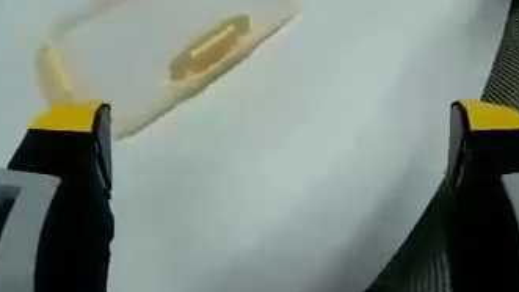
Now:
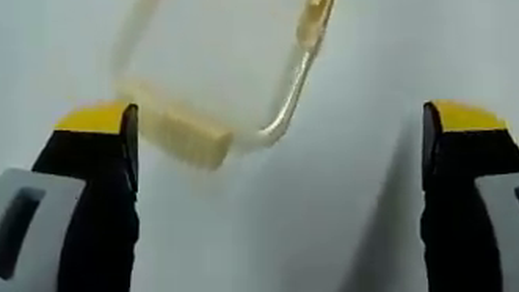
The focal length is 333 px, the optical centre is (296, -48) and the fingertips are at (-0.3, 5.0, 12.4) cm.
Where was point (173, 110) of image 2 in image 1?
[68, 79]
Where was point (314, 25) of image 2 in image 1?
[192, 74]
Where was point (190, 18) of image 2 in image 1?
[122, 27]
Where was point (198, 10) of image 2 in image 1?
[131, 24]
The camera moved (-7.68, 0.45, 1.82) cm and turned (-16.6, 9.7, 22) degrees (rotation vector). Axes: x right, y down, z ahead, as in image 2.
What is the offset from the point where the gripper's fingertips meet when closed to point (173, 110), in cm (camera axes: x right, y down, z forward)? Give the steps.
In image 1: (68, 79)
Lens distortion: too large to triangulate
Depth by eye: about 15.2 cm
Right of the camera: about -6.5 cm
Down from the camera: about 8.3 cm
Offset = (right, down, depth) - fingertips = (-6.5, 8.3, 15.2) - (-0.3, 5.0, 12.4) = (-6.2, 3.3, 2.8) cm
Is that point where the fingertips would close? no
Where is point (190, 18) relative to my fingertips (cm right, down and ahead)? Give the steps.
In image 1: (122, 27)
Lens distortion: too large to triangulate
Depth by eye: about 18.5 cm
Right of the camera: about -6.2 cm
Down from the camera: about 3.8 cm
Offset = (right, down, depth) - fingertips = (-6.2, 3.8, 18.5) - (-0.3, 5.0, 12.4) = (-5.9, -1.2, 6.1) cm
Is that point where the fingertips would close? no
